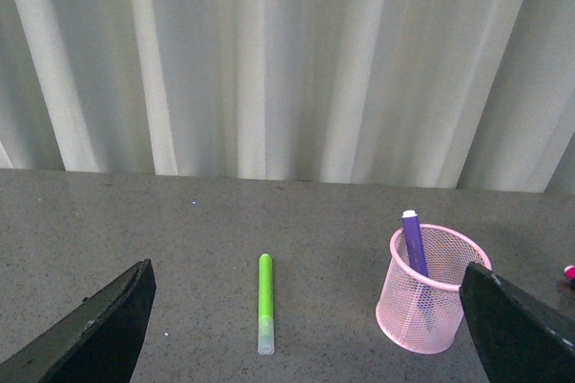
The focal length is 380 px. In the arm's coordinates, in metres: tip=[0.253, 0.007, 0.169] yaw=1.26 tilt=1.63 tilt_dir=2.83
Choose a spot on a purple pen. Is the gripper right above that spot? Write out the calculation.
Purple pen: pixel (414, 241)
Spot straight below the gripper: below the picture
Offset right in the picture ~ 0.137 m
Offset up in the picture ~ 0.232 m
Picture right, in the arm's axes = (cos(yaw), sin(yaw)) = (cos(1.26), sin(1.26)) = (0.306, 0.952)
Picture up, in the arm's axes = (-sin(yaw), cos(yaw)) = (-0.952, 0.306)
Move = offset right * picture right + offset up * picture up = 0.137 * (0.306, 0.952) + 0.232 * (-0.952, 0.306) = (-0.179, 0.201) m
New position = tip + move = (0.253, 0.007) + (-0.179, 0.201) = (0.074, 0.208) m
Distance to move = sqrt((-0.179)**2 + 0.201**2) = 0.269 m
Lined up (within 0.02 m)? 0.269 >= 0.02, so no
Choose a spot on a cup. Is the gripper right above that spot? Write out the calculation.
Cup: pixel (429, 292)
Spot straight below the gripper: below the picture
Offset right in the picture ~ 0.136 m
Offset up in the picture ~ 0.179 m
Picture right, in the arm's axes = (cos(yaw), sin(yaw)) = (cos(1.26), sin(1.26)) = (0.306, 0.952)
Picture up, in the arm's axes = (-sin(yaw), cos(yaw)) = (-0.952, 0.306)
Move = offset right * picture right + offset up * picture up = 0.136 * (0.306, 0.952) + 0.179 * (-0.952, 0.306) = (-0.129, 0.184) m
New position = tip + move = (0.253, 0.007) + (-0.129, 0.184) = (0.124, 0.191) m
Distance to move = sqrt((-0.129)**2 + 0.184**2) = 0.225 m
Lined up (within 0.02 m)? 0.225 >= 0.02, so no
